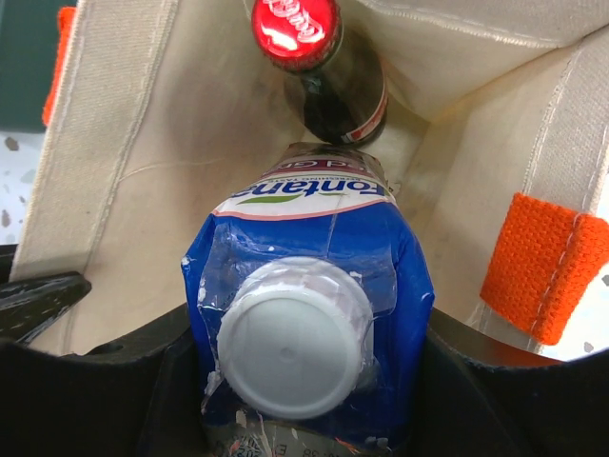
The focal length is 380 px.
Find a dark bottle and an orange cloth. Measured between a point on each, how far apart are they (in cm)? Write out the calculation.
Dark bottle: pixel (335, 88), depth: about 16.1 cm
Orange cloth: pixel (553, 248), depth: about 10.4 cm
Difference in the image plane: about 8.8 cm
Depth difference = 16.1 - 10.4 = 5.7 cm
Distance = sqrt(difference in the image plane^2 + depth difference^2) = sqrt(8.8^2 + 5.7^2) = 10.5 cm
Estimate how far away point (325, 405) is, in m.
0.074
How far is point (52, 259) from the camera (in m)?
0.142
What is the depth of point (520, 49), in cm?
11.8
